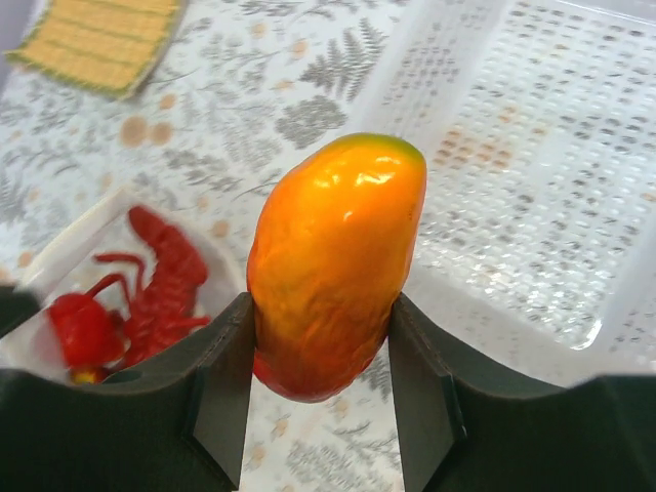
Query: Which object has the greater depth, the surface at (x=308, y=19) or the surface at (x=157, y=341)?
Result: the surface at (x=308, y=19)
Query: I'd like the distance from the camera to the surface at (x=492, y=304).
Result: approx. 334 millimeters
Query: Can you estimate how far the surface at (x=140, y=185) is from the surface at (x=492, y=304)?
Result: approx. 391 millimeters
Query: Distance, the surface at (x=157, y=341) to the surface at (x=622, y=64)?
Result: approx. 438 millimeters
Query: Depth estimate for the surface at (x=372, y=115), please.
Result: approx. 390 millimeters
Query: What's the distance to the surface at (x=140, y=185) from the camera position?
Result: approx. 458 millimeters
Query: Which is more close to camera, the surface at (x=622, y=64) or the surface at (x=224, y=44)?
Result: the surface at (x=622, y=64)
